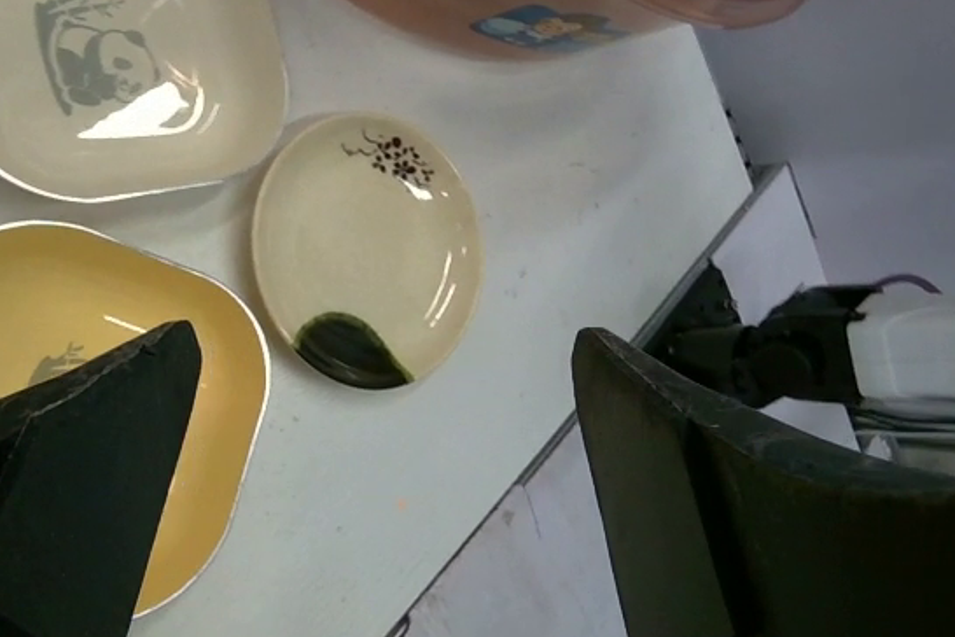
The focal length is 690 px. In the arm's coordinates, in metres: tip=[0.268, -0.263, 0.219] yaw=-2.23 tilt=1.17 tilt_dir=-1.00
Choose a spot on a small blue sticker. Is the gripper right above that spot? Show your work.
Small blue sticker: at (537, 28)
Going straight down, the gripper lands at: (117, 360)
Gap right in the image ≈ 0.190 m
Gap up in the image ≈ 0.187 m
Image right, in the arm's axes = (cos(yaw), sin(yaw)) = (cos(-2.23), sin(-2.23)) = (-0.612, -0.790)
Image up, in the arm's axes = (-sin(yaw), cos(yaw)) = (0.790, -0.612)
Move = gap right · image right + gap up · image up = 0.190 · (-0.612, -0.790) + 0.187 · (0.790, -0.612) = (0.031, -0.265) m
Goal = tip + move = (0.268, -0.263) + (0.031, -0.265) = (0.299, -0.528) m
Distance to move = √(0.031² + (-0.265)²) = 0.267 m
Lined up (within 0.02 m)? 0.267 ≥ 0.02, so no
